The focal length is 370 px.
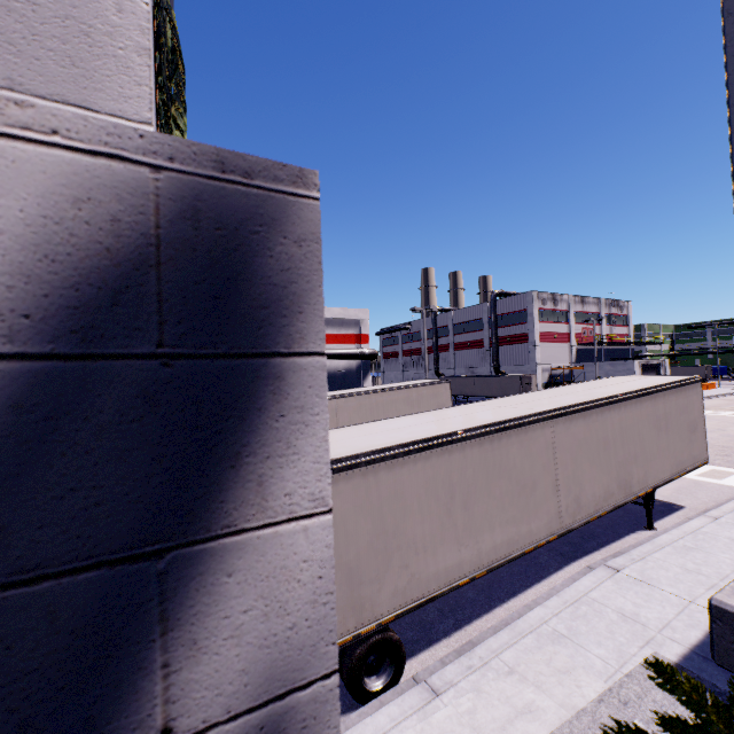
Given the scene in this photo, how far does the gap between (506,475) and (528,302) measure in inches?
1898

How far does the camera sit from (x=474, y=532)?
23.0ft

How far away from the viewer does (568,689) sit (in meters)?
5.37

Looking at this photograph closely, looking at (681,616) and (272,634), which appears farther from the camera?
(681,616)

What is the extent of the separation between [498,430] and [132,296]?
303 inches

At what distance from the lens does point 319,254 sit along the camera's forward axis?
50 cm

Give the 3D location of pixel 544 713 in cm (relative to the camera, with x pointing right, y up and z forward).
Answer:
(242, -473, 501)

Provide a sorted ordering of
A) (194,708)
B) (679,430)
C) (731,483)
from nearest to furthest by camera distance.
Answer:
(194,708) → (679,430) → (731,483)

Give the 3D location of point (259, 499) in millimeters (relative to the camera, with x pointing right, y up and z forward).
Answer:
(-130, -161, 446)

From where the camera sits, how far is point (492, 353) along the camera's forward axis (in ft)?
177

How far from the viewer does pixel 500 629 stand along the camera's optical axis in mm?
6977

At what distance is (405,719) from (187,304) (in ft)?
23.3

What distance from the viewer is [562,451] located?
8352 millimetres

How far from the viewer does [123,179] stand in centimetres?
39

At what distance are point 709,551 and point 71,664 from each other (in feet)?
40.8

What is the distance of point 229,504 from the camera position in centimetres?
43

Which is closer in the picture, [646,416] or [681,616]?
[681,616]

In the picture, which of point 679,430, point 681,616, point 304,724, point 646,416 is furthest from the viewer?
point 679,430

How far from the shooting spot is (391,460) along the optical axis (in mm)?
6184

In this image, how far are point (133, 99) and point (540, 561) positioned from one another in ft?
36.1

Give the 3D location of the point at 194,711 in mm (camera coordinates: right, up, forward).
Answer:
(-190, -380, 404)

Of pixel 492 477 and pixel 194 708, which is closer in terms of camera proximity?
pixel 194 708

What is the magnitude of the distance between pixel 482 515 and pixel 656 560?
475 cm
